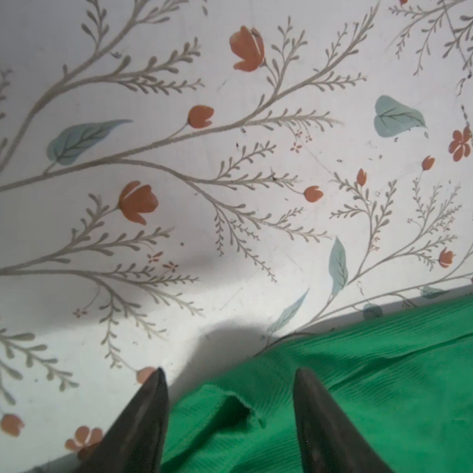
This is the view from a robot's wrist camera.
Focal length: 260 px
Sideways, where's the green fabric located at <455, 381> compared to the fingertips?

Right 13.7 cm

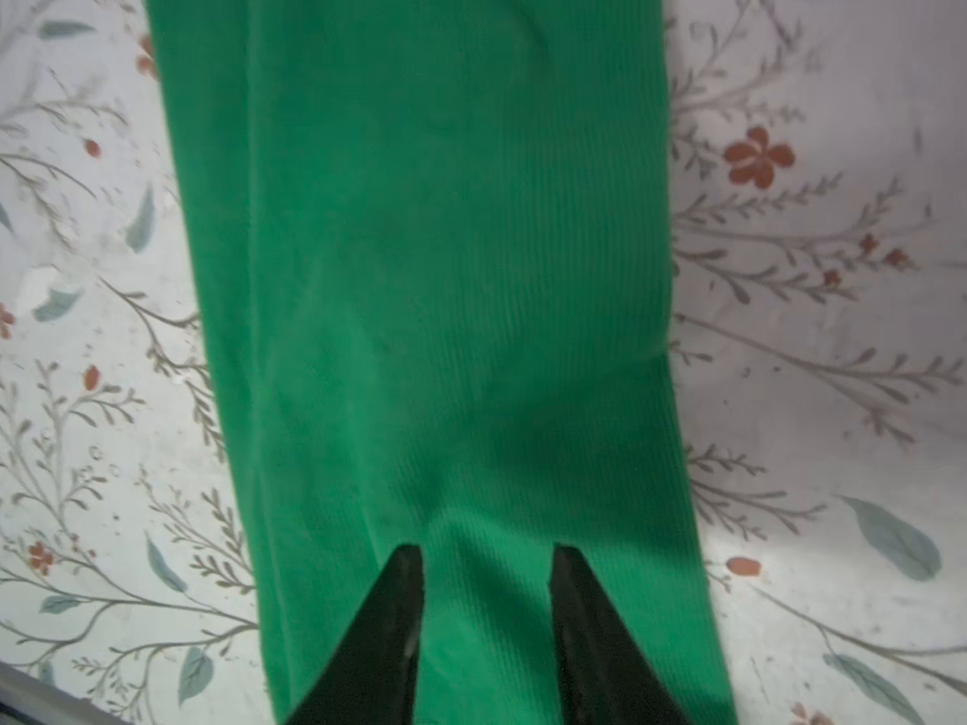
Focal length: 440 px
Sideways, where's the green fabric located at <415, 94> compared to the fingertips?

Left 1.8 cm

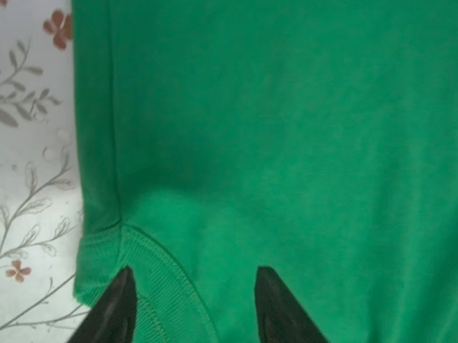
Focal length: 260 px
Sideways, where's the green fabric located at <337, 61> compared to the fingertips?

Right 7.4 cm

